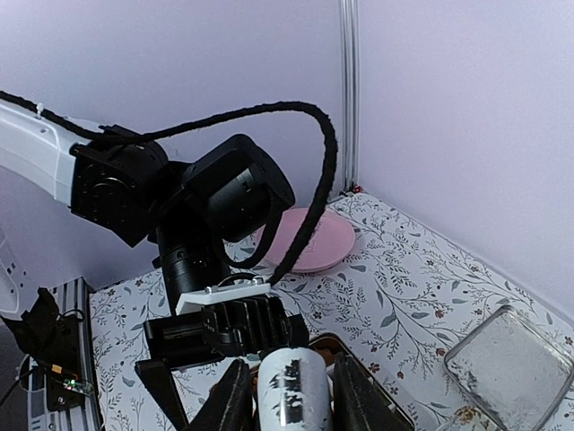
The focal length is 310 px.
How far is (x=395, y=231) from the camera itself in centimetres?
63.8

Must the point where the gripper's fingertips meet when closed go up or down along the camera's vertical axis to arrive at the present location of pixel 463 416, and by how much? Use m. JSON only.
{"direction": "down", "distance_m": 0.206}

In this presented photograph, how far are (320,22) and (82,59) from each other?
50.6 cm

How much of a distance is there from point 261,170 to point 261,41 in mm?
472

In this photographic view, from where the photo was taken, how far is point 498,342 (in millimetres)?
367

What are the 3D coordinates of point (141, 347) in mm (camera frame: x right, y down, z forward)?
(-237, 217, 421)

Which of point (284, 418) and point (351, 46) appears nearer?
point (284, 418)

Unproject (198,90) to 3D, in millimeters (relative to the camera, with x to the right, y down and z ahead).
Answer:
(-173, -237, 541)

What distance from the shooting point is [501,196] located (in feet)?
1.536

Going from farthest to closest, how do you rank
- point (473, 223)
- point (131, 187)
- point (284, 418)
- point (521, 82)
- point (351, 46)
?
point (351, 46), point (473, 223), point (521, 82), point (131, 187), point (284, 418)

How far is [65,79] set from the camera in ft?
1.300

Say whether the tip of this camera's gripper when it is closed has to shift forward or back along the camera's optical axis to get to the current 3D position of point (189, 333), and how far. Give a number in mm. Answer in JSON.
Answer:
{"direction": "forward", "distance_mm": 87}

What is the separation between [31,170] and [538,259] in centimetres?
71.8

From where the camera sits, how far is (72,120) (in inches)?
8.36

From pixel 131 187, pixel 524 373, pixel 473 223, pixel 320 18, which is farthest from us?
pixel 320 18

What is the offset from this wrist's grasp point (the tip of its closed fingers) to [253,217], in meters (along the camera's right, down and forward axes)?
(-0.027, -0.049, 0.130)

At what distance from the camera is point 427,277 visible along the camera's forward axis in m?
0.512

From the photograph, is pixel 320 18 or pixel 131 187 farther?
pixel 320 18

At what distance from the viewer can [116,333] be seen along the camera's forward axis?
0.442 meters

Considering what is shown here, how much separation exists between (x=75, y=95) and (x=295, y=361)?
1.854 ft

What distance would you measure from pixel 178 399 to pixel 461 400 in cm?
36.1

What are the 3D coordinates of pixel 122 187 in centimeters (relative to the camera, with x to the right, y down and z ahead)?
(-11.6, -1.8, 19.2)

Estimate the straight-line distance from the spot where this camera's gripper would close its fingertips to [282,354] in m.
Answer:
0.022

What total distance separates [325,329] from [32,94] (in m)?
0.633

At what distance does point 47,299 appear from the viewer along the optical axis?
0.339 m

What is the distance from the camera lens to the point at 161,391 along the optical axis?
0.154m

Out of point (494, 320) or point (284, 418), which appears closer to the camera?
point (284, 418)
